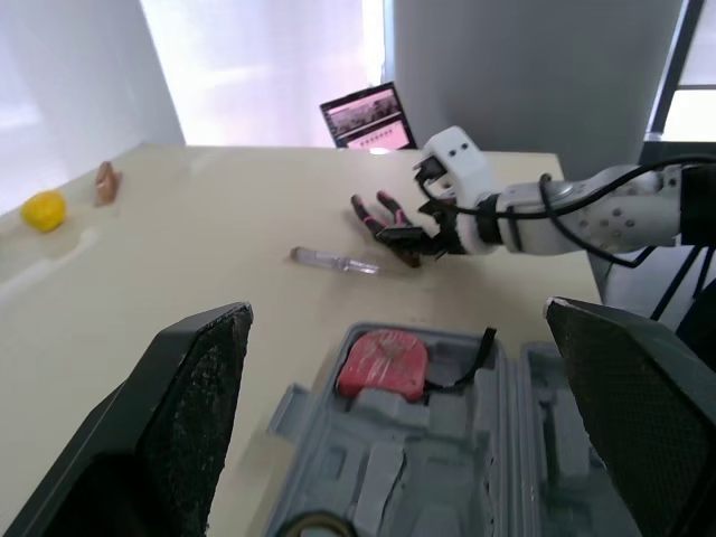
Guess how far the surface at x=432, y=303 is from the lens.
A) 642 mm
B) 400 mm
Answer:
B) 400 mm
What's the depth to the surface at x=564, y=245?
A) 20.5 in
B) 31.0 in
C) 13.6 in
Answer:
C) 13.6 in
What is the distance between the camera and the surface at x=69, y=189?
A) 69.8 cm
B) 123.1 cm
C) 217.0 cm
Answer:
A) 69.8 cm
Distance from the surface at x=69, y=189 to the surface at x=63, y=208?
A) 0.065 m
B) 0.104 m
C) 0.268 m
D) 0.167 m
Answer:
B) 0.104 m
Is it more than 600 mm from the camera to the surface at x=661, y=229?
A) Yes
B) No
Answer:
B) No
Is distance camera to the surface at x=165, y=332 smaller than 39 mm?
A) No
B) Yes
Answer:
A) No
